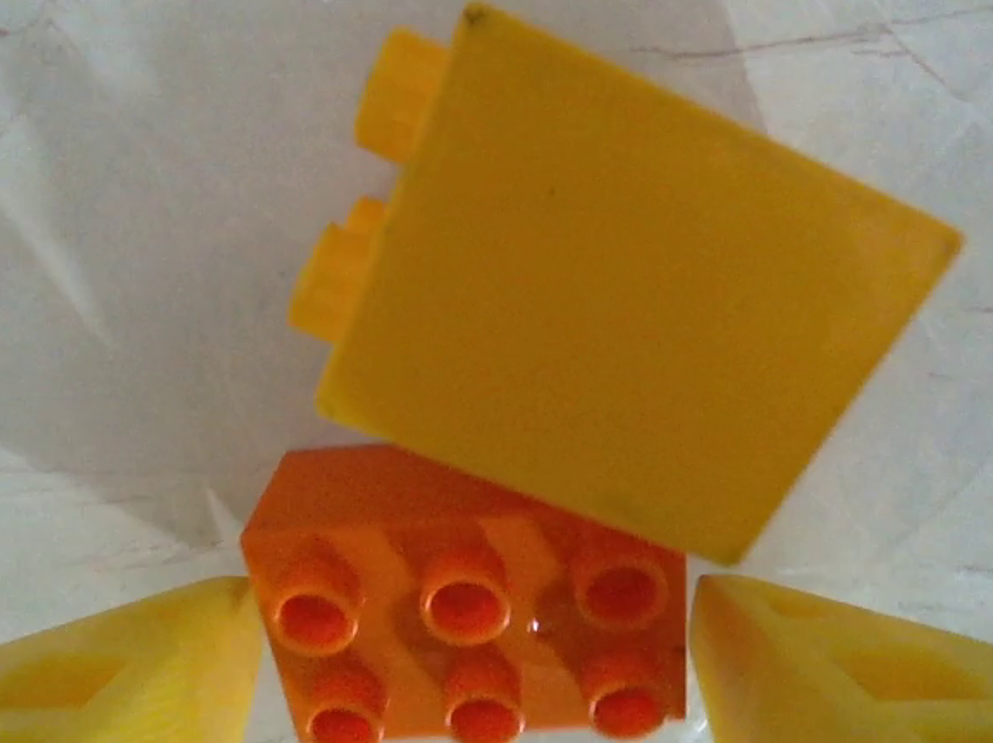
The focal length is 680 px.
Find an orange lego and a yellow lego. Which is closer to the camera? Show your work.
Orange lego: pixel (437, 604), depth ≈ 7.3 cm
Yellow lego: pixel (613, 307), depth ≈ 5.0 cm
Comparison: 5.0 < 7.3
Closer: yellow lego
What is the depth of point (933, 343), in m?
0.08
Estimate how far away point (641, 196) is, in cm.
4.7
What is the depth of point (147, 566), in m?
0.10
